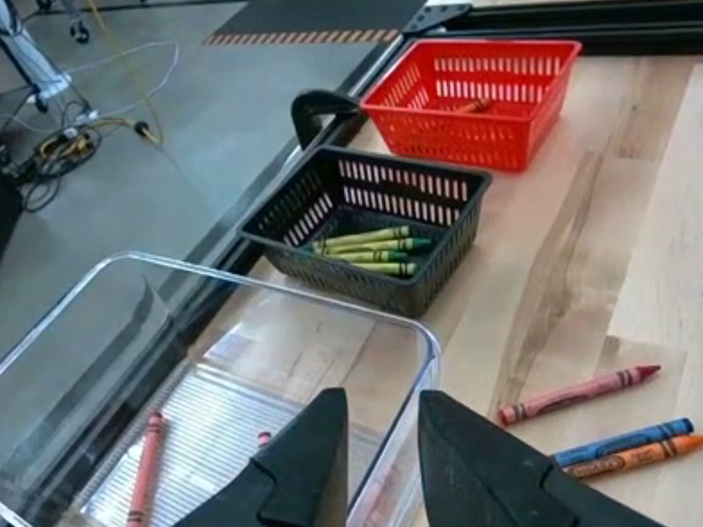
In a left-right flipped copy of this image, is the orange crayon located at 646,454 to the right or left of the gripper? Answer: left
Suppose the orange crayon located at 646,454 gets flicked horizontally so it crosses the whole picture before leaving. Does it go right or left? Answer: left
